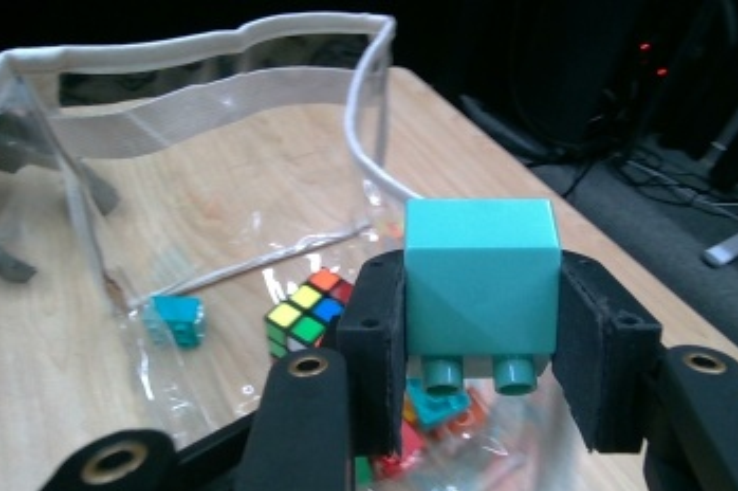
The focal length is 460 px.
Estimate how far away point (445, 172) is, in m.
0.525
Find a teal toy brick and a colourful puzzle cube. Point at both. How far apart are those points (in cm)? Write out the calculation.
Teal toy brick: at (481, 257), depth ≈ 9.1 cm
Colourful puzzle cube: at (299, 318), depth ≈ 28.8 cm
Offset across the image ≈ 10.4 cm
Depth offset = 28.8 − 9.1 = 19.7 cm
Distance = √(offset across the image² + depth offset²) = √(10.4² + 19.7²) = 22.3 cm
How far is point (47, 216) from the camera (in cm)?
37.8
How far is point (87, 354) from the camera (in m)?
0.306
